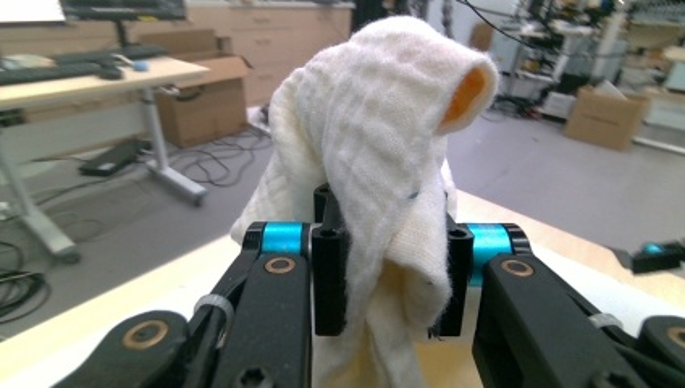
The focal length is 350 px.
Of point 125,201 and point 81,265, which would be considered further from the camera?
point 125,201

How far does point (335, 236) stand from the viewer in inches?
3.28

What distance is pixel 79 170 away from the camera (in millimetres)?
1931

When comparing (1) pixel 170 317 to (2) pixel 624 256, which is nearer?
(1) pixel 170 317

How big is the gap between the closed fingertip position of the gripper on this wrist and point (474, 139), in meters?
2.822

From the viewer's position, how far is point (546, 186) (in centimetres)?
209.8

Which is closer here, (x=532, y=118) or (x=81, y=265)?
(x=81, y=265)

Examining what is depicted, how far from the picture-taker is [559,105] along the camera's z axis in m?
3.111

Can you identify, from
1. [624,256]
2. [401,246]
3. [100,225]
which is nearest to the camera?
[401,246]

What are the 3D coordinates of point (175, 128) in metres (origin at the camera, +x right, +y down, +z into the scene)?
(-1.065, -0.417, 2.222)

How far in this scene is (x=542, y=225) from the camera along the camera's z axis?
0.584 metres

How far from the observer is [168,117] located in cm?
221.5

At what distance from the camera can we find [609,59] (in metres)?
3.079

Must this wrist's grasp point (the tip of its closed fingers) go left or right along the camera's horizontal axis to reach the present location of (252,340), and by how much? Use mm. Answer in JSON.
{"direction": "left", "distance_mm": 23}

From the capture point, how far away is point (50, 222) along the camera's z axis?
1.447 meters

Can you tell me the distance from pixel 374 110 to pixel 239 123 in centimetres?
262.3

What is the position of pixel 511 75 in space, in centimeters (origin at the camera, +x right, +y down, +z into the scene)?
(194.3, -137.2, 402.6)

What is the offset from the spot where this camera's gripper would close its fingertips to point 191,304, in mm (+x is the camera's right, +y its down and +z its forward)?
(-179, 117, 278)

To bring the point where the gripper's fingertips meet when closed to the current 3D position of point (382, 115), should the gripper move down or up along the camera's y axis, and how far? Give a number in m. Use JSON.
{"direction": "up", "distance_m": 0.027}

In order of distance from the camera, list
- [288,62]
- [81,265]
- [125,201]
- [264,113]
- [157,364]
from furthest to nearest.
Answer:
[288,62] > [264,113] > [125,201] > [81,265] > [157,364]

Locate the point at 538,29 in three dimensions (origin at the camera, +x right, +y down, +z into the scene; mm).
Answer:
(1864, -1562, 3310)

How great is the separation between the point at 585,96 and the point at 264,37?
256.2 cm

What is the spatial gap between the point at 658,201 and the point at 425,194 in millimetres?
2633

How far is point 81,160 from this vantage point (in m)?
2.079

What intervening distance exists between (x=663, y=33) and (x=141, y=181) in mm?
4848

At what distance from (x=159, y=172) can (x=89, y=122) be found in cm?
40.2
